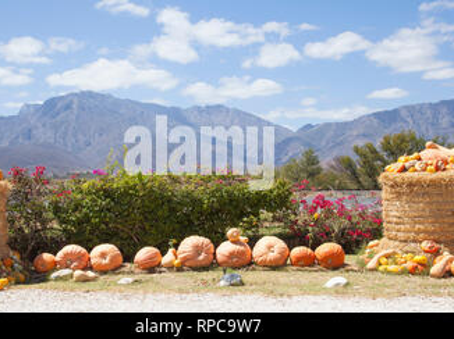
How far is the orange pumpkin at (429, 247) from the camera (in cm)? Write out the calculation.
Opposite edges: (419, 245), (441, 249)
True size: about 33.1 cm
Apparent size = sqrt((441 - 419)^2 + (249 - 245)^2) = 22 px
Focal length: about 480 px
Depth = focal length * true size / apparent size = 480 * 33.1 / 22 = 722.2 cm
